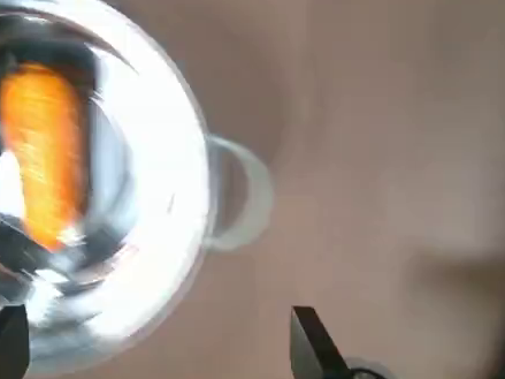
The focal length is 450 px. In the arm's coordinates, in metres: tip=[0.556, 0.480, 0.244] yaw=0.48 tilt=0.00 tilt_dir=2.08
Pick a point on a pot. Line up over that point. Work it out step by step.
Pot: pixel (162, 175)
Spot straight below the gripper: (175, 207)
Offset right in the image: about -0.011 m
Offset up in the image: about 0.016 m
Image right, in the arm's axes = (cos(yaw), sin(yaw)) = (cos(0.48), sin(0.48)) = (0.887, 0.462)
Image up, in the arm's axes = (-sin(yaw), cos(yaw)) = (-0.462, 0.887)
Move = offset right * image right + offset up * image up = -0.011 * (0.887, 0.462) + 0.016 * (-0.462, 0.887) = (-0.017, 0.009) m
New position = tip + move = (0.556, 0.480) + (-0.017, 0.009) = (0.539, 0.489) m
Length of the move = sqrt((-0.017)^2 + 0.009^2) = 0.019 m
Lined up to begin with (within 0.02 m)? 0.019 < 0.02, so yes
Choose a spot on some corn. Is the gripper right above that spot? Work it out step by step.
Corn: pixel (43, 153)
Spot straight below the gripper: (175, 207)
Offset right in the image: about -0.096 m
Offset up in the image: about 0.036 m
Image right, in the arm's axes = (cos(yaw), sin(yaw)) = (cos(0.48), sin(0.48)) = (0.887, 0.462)
Image up, in the arm's axes = (-sin(yaw), cos(yaw)) = (-0.462, 0.887)
Move = offset right * image right + offset up * image up = -0.096 * (0.887, 0.462) + 0.036 * (-0.462, 0.887) = (-0.102, -0.012) m
New position = tip + move = (0.556, 0.480) + (-0.102, -0.012) = (0.454, 0.468) m
Length of the move = sqrt((-0.102)^2 + (-0.012)^2) = 0.103 m
Lined up (within 0.02 m)? 0.103 >= 0.02, so no
